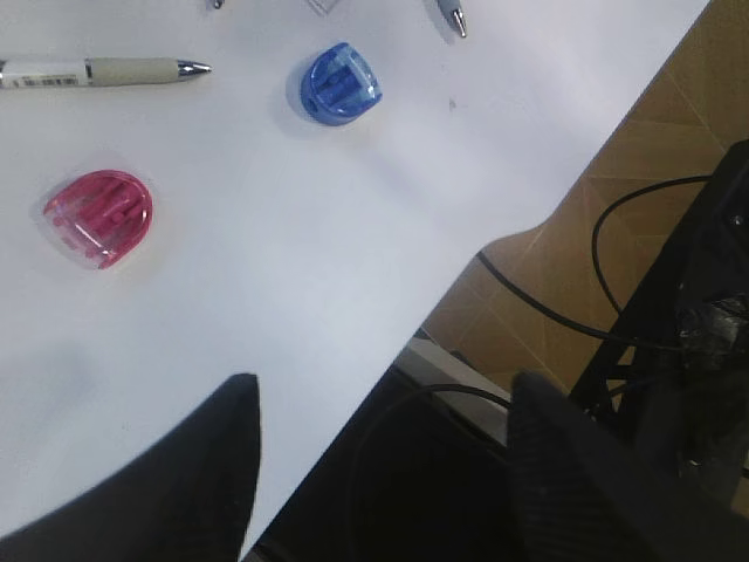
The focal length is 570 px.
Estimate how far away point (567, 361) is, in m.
1.32
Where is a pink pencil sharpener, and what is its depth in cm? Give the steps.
Position in the image: (100, 216)
Opposite edges: (65, 243), (144, 187)
Size in pixels = sqrt((144 - 65)**2 + (243 - 187)**2) = 97 px
Real size ~ 4.1 cm
Depth = focal length * real size / size in pixels = 570 * 4.1 / 97 = 24.1 cm
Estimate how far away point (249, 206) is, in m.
0.29
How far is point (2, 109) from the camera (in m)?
0.25
